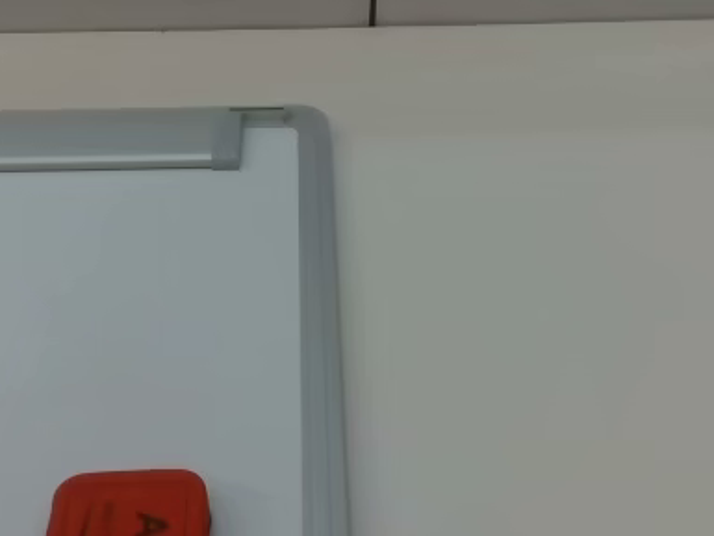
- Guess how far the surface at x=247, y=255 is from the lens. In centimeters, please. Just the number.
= 52.5
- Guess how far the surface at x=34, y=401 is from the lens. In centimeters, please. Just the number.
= 46.4
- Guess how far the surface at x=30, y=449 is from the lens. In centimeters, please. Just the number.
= 44.7
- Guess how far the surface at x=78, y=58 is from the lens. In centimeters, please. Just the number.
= 64.3
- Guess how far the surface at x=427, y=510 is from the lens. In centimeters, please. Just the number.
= 43.1
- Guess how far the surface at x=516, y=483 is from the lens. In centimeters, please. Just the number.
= 44.1
